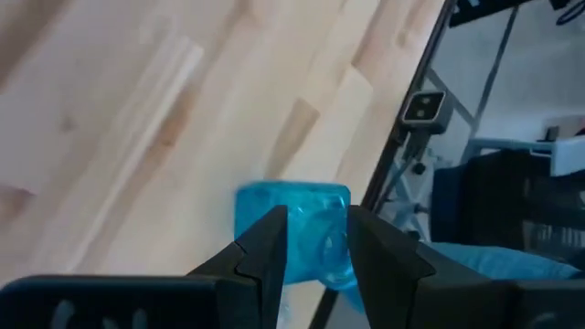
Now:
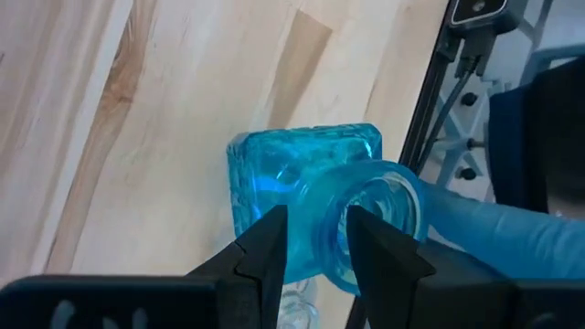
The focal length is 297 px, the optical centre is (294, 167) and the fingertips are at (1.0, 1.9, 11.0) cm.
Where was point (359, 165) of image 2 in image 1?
[336, 211]
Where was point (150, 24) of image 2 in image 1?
[196, 94]
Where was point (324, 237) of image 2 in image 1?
[314, 255]
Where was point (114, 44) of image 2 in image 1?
[169, 105]
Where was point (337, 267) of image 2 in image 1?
[327, 275]
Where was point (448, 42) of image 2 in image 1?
[399, 133]
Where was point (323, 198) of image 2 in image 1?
[314, 233]
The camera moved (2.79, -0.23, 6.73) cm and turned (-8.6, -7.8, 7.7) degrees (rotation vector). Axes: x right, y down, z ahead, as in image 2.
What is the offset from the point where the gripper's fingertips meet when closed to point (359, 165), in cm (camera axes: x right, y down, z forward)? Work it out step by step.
Match in image 1: (336, 211)
Lens distortion: small
With the camera's turn undone = (336, 211) rotated by (8.6, 7.8, -7.7) degrees = (380, 158)
Disparity in x = 380 - 359 = 21 px
Pixels from centre = 380 - 294 = 86 px
Depth = (focal length × move right - pixels from centre × move ahead) / disparity = (297 × 2.79 - 86 × 6.73) / 21 = (828.63 - 578.78) / 21 = 249.85 / 21 = 11.9 cm
Right of the camera = (x - centre x) × depth / focal length = (359 - 294) × 11.9 / 297 = 2.6 cm
Down from the camera = (y - centre y) × depth / focal length = (165 - 167) × 11.9 / 297 = -0.1 cm
From the fingertips = (right, down, depth) - fingertips = (2.6, -0.1, 11.9) - (1.0, 1.9, 11.0) = (1.6, -2.0, 0.9) cm
Would closing now pinch that exact spot? no
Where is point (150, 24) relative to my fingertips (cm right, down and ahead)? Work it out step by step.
Match in image 1: (196, 94)
Lens distortion: small
With the camera's turn undone = (196, 94) rotated by (8.6, 7.8, -7.7) degrees = (224, 60)
Disparity in x = 224 - 150 = 74 px
Pixels from centre = 224 - 294 = -70 px
Depth = (focal length × move right - pixels from centre × move ahead) / disparity = (297 × 2.79 - (-70) × 6.73) / 74 = (828.63 - (-471.1)) / 74 = 1299.73 / 74 = 17.6 cm
Right of the camera = (x - centre x) × depth / focal length = (150 - 294) × 17.6 / 297 = -8.5 cm
Down from the camera = (y - centre y) × depth / focal length = (24 - 167) × 17.6 / 297 = -8.5 cm
From the fingertips = (right, down, depth) - fingertips = (-8.5, -8.5, 17.6) - (1.0, 1.9, 11.0) = (-9.5, -10.4, 6.6) cm
Would closing now pinch that exact spot? no
